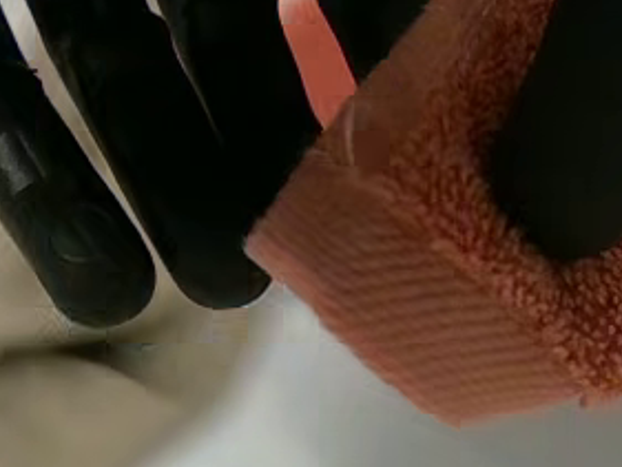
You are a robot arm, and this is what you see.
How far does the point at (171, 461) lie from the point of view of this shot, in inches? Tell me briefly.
12.5 inches from the camera.
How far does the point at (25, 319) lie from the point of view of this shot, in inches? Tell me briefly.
12.1 inches from the camera.
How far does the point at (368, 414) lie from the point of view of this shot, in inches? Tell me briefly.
10.9 inches from the camera.
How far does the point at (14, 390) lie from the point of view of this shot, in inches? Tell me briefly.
12.5 inches from the camera.
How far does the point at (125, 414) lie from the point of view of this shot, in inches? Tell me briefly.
12.2 inches from the camera.
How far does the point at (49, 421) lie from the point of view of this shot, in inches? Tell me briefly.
12.3 inches from the camera.
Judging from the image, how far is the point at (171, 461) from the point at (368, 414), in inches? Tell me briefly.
Estimated: 3.4 inches.
